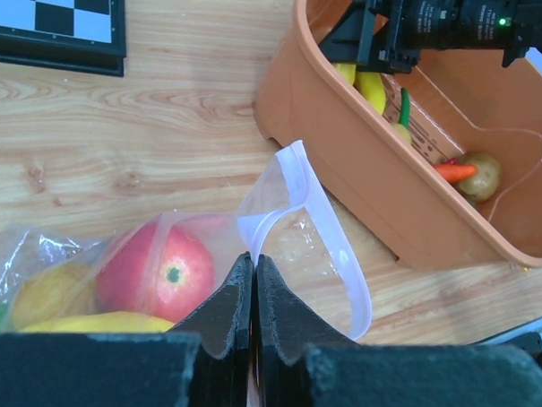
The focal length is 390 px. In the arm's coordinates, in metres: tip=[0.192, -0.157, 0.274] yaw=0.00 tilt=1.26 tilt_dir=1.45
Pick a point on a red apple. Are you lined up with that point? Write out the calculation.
Red apple: pixel (155, 280)
Where the gripper would land if it went straight down: (156, 321)
Error right in the picture ≈ -0.025 m
Error up in the picture ≈ 0.010 m
Picture right, in the arm's axes = (cos(yaw), sin(yaw)) = (cos(0.00), sin(0.00)) = (1.000, 0.000)
Picture up, in the arm's axes = (-sin(yaw), cos(yaw)) = (0.000, 1.000)
Move = error right × picture right + error up × picture up = -0.025 × (1.000, 0.000) + 0.010 × (0.000, 1.000) = (-0.025, 0.010) m
Goal = tip + move = (0.192, -0.157) + (-0.025, 0.010) = (0.167, -0.147) m
Length of the move = √((-0.025)² + 0.010²) = 0.027 m
Lined up (within 0.02 m)? 0.027 ≥ 0.02, so no
